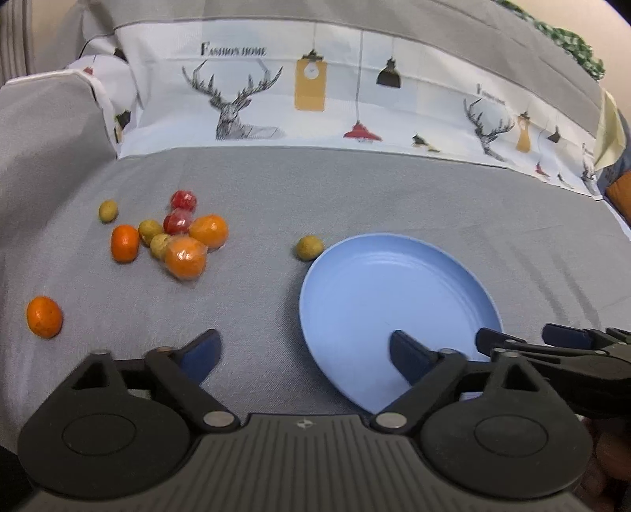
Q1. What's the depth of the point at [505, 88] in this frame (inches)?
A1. The camera is 20.8 in from the point at [505, 88].

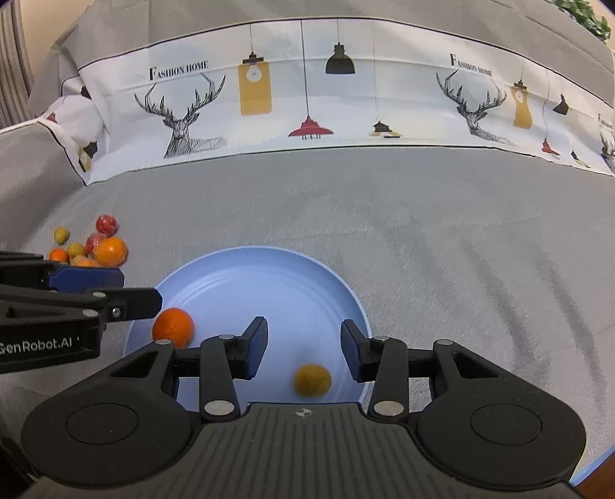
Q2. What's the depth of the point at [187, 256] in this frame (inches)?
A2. The camera is 11.9 in from the point at [187, 256].

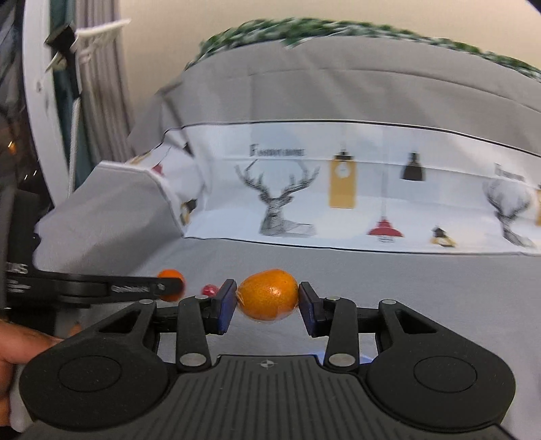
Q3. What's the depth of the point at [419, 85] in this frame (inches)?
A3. The camera is 16.9 in from the point at [419, 85].

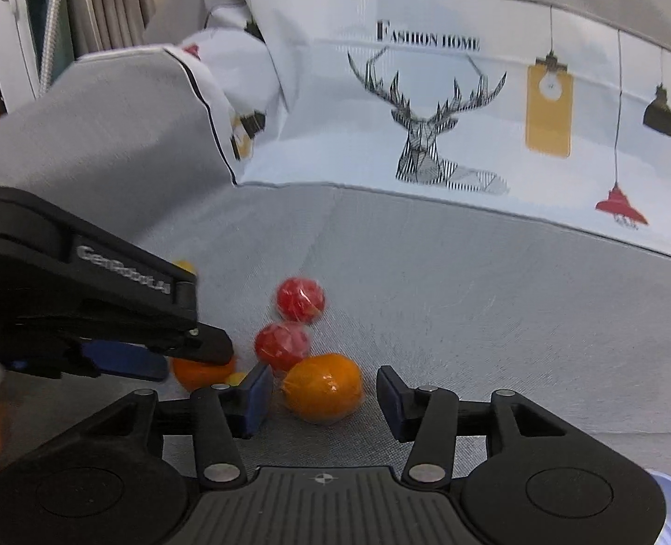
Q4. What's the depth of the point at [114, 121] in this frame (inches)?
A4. The camera is 8.7 in from the point at [114, 121].

